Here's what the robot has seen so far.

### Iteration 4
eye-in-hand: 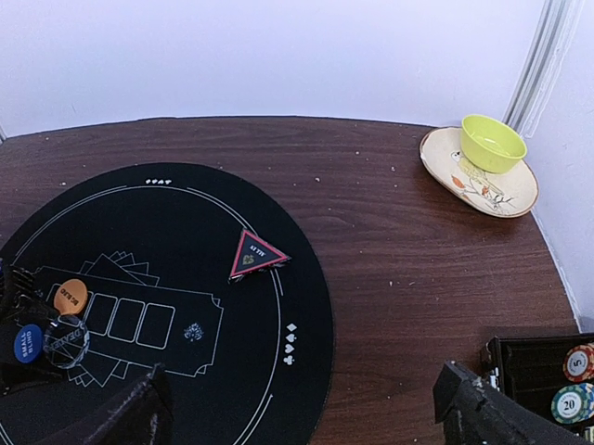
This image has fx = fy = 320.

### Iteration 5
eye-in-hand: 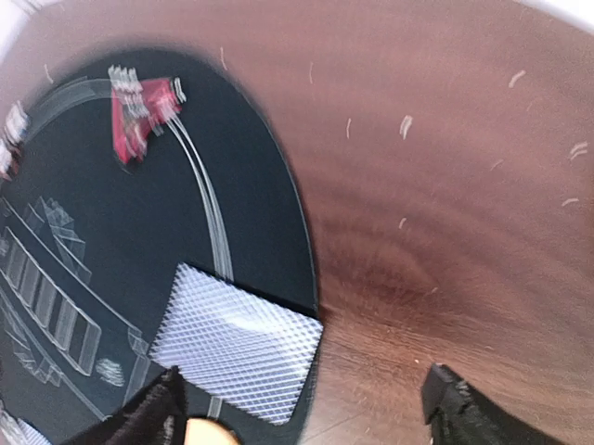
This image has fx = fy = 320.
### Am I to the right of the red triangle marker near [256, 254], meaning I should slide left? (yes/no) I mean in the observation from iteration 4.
Yes

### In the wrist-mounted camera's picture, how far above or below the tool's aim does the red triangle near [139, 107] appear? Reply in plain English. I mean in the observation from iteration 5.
About 0.083 m up.

